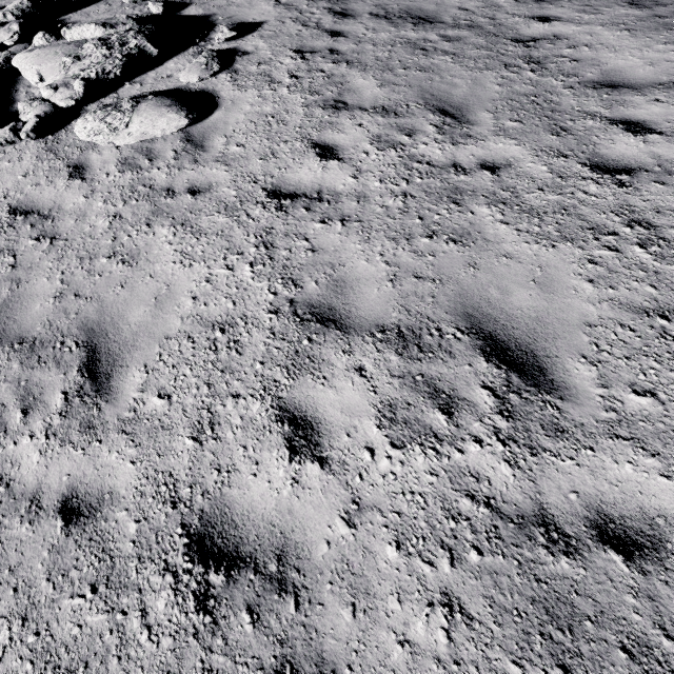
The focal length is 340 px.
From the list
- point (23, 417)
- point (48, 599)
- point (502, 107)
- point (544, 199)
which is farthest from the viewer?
point (502, 107)

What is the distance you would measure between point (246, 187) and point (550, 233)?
3945 millimetres

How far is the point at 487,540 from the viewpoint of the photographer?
7.53 ft

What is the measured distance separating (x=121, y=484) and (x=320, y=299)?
2.46 metres

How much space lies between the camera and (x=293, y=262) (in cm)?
393

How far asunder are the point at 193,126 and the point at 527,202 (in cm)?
550

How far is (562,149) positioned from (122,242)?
237 inches

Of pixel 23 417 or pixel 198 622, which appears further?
pixel 23 417

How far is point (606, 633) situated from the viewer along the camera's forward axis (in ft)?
6.42

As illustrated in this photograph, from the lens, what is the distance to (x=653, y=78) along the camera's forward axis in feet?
16.5

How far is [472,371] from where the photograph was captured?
2.92m

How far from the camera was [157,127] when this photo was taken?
5.71m

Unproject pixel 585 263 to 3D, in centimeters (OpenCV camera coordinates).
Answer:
(250, -74, 340)

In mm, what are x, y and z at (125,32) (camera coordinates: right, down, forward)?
(-4393, -6343, 7012)

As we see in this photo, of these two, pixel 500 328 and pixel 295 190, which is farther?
pixel 295 190

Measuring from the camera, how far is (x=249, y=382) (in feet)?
10.5

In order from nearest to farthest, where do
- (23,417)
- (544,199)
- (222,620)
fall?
(222,620) < (23,417) < (544,199)

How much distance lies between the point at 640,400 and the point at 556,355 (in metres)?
0.64

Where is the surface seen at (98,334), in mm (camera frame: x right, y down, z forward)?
(-2707, -30, 3824)

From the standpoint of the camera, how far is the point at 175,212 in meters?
4.79

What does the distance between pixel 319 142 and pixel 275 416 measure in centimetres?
427

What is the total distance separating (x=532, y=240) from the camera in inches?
144
